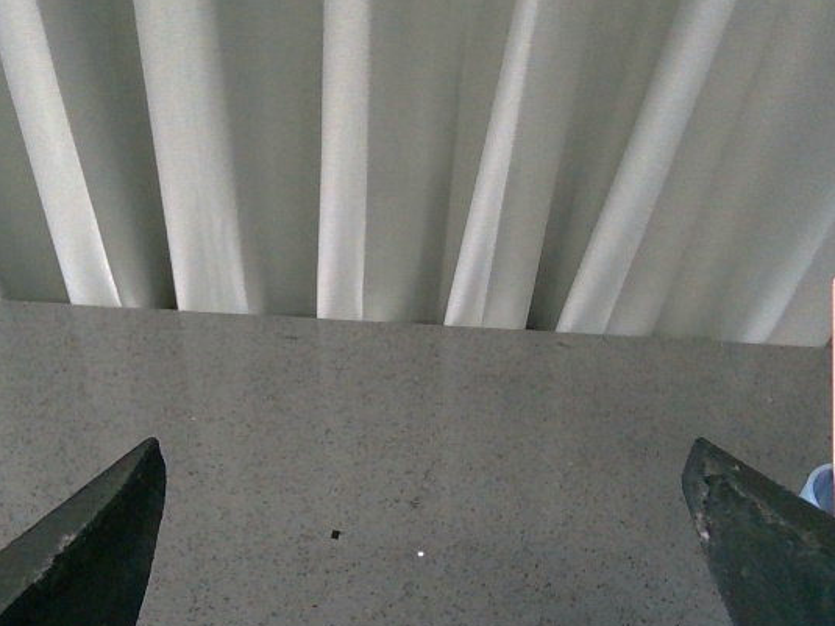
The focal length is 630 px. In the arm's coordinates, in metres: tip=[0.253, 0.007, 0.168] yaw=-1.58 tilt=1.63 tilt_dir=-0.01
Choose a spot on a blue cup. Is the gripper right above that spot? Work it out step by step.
Blue cup: at (820, 489)
Where the gripper would land: below the image
Offset right in the image: about 0.257 m
Offset up in the image: about 0.190 m
Image right, in the arm's axes = (cos(yaw), sin(yaw)) = (cos(-1.58), sin(-1.58)) = (-0.009, -1.000)
Image up, in the arm's axes = (-sin(yaw), cos(yaw)) = (1.000, -0.009)
Move = offset right * image right + offset up * image up = 0.257 * (-0.009, -1.000) + 0.190 * (1.000, -0.009) = (0.188, -0.259) m
Goal = tip + move = (0.253, 0.007) + (0.188, -0.259) = (0.441, -0.252) m
Distance to move = sqrt(0.188^2 + (-0.259)^2) = 0.320 m
Lined up (within 0.02 m)? 0.320 >= 0.02, so no
